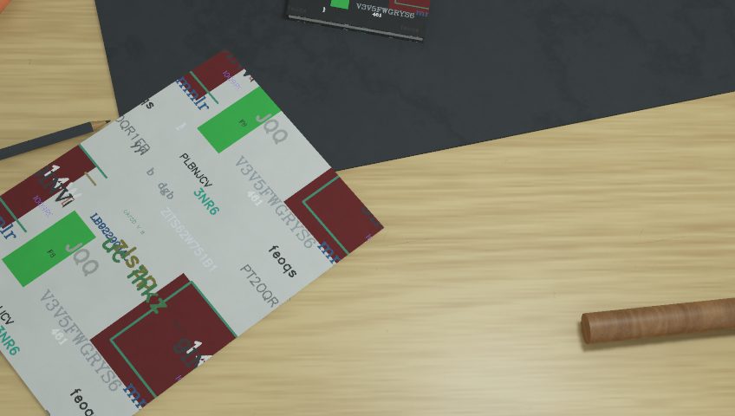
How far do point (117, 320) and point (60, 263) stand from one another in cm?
6.6

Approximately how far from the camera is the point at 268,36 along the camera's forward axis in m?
1.125

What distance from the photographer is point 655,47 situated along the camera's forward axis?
1156 mm

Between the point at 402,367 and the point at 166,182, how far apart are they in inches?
9.55

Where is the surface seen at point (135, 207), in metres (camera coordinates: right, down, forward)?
(-0.186, 0.000, 1.050)

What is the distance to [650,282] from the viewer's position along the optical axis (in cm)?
106.7

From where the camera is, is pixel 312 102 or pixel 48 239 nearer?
pixel 48 239

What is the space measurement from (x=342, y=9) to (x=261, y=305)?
0.908 feet

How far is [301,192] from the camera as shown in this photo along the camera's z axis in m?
1.069

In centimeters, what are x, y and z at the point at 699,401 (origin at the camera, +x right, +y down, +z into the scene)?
(26.1, 15.2, 103.0)

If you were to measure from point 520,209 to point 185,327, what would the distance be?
0.291 m

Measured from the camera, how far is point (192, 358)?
3.297 feet

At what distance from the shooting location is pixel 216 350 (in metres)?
1.009

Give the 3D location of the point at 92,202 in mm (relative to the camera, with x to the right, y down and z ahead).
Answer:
(-220, -5, 1049)

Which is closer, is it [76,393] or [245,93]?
[76,393]

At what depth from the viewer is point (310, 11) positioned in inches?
44.41

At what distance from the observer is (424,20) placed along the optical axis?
113.5 centimetres

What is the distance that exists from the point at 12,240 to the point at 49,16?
208mm

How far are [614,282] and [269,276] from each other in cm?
28.0

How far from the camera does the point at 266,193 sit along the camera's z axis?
106.6 centimetres

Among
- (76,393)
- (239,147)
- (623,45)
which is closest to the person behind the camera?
(76,393)

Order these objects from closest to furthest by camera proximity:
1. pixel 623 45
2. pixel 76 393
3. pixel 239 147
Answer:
pixel 76 393 < pixel 239 147 < pixel 623 45
